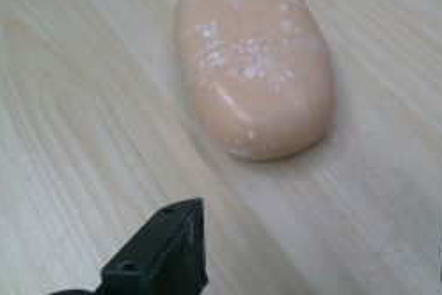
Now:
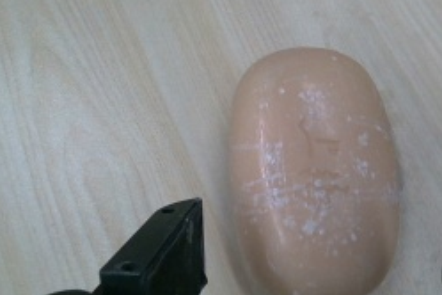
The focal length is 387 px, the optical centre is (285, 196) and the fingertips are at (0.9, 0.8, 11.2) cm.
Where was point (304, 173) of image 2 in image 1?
[238, 36]
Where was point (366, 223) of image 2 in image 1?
[298, 62]
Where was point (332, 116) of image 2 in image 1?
out of view
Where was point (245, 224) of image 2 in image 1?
[197, 88]
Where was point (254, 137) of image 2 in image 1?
[193, 23]
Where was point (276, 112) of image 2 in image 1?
[207, 2]
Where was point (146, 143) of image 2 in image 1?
[109, 74]
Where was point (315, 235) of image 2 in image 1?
[256, 77]
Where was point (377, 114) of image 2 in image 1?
out of view
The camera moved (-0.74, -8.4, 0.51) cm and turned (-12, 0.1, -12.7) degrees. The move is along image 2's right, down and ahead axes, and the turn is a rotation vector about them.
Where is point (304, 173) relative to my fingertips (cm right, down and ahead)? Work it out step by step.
Same point in image 1: (238, 36)
Lens distortion: small
Corrected for the turn = (238, 36) rotated by (12, -0.1, 12.7) degrees = (282, -77)
Shift in y = -77 - 173 = -250 px
Pixels from centre = -77 - 196 = -273 px
Depth = (focal length * move down - pixels from centre * move ahead) / shift = (387 * (-8.4) - (-273) * 0.51) / (-250) = (-3250.8 - (-139.23)) / (-250) = -3111.57 / (-250) = 12.4 cm
Right of the camera = (x - centre x) * depth / focal length = (304 - 285) * 12.4 / 387 = 0.6 cm
Down from the camera = (y - centre y) * depth / focal length = (173 - 196) * 12.4 / 387 = -0.7 cm
Offset = (right, down, depth) - fingertips = (0.6, -0.7, 12.4) - (0.9, 0.8, 11.2) = (-0.3, -1.5, 1.2) cm
Between the fingers? no
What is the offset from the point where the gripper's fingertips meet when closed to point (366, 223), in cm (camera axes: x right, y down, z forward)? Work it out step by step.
Same point in image 1: (298, 62)
Lens distortion: small
Corrected for the turn = (298, 62) rotated by (12, -0.1, 12.7) degrees = (340, -30)
Shift in y = -30 - 223 = -253 px
Pixels from centre = -30 - 196 = -226 px
Depth = (focal length * move down - pixels from centre * move ahead) / shift = (387 * (-8.4) - (-226) * 0.51) / (-253) = (-3250.8 - (-115.26)) / (-253) = -3135.54 / (-253) = 12.4 cm
Right of the camera = (x - centre x) * depth / focal length = (366 - 285) * 12.4 / 387 = 2.6 cm
Down from the camera = (y - centre y) * depth / focal length = (223 - 196) * 12.4 / 387 = 0.9 cm
Offset = (right, down, depth) - fingertips = (2.6, 0.9, 12.4) - (0.9, 0.8, 11.2) = (1.7, 0.1, 1.2) cm
Between the fingers? maybe
